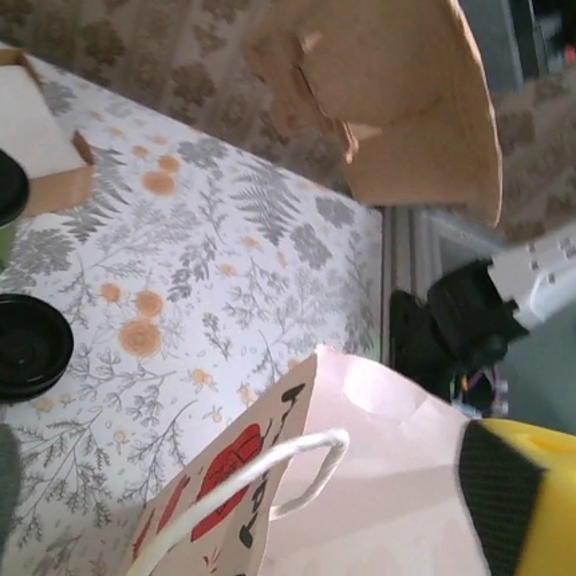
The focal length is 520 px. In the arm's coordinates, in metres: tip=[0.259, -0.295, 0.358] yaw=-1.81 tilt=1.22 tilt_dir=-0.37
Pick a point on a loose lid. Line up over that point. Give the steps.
Loose lid: at (15, 347)
Where the gripper would land: below the image
Gap right in the image ≈ -0.080 m
Gap up in the image ≈ 0.196 m
Image right, in the arm's axes = (cos(yaw), sin(yaw)) = (cos(-1.81), sin(-1.81)) = (-0.237, -0.972)
Image up, in the arm's axes = (-sin(yaw), cos(yaw)) = (0.972, -0.237)
Move = gap right * image right + gap up * image up = -0.080 * (-0.237, -0.972) + 0.196 * (0.972, -0.237) = (0.209, 0.031) m
Goal = tip + move = (0.259, -0.295) + (0.209, 0.031) = (0.468, -0.264) m
Distance to move = sqrt(0.209^2 + 0.031^2) = 0.211 m
Lined up already (within 0.02 m)? 0.211 >= 0.02, so no
